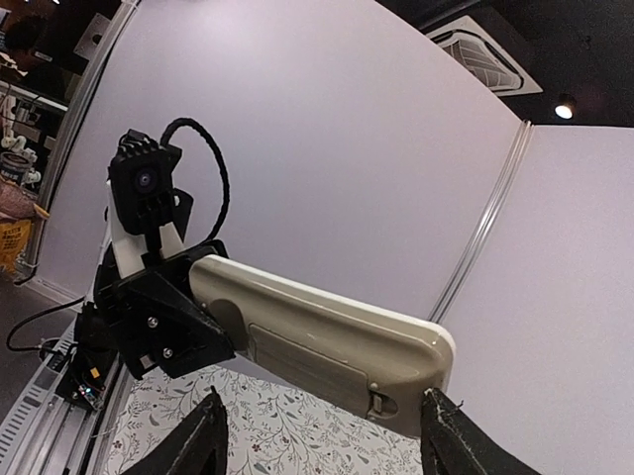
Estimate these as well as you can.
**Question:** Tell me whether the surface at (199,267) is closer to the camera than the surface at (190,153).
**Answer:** yes

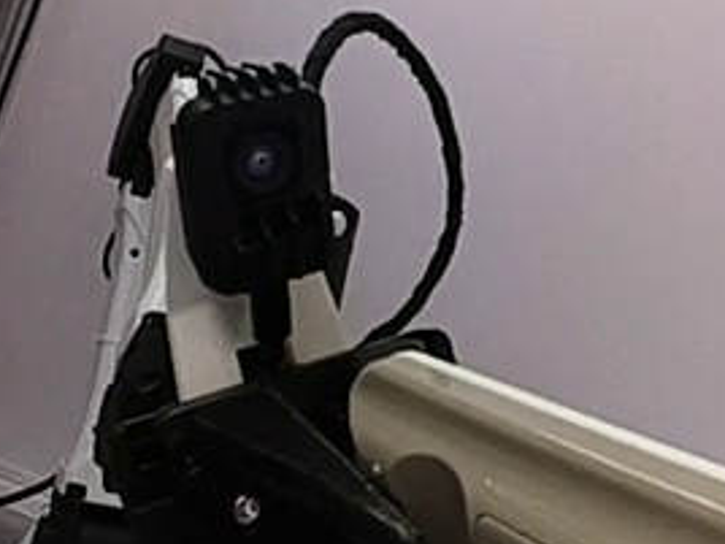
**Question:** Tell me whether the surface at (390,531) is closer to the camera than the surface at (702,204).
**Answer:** yes

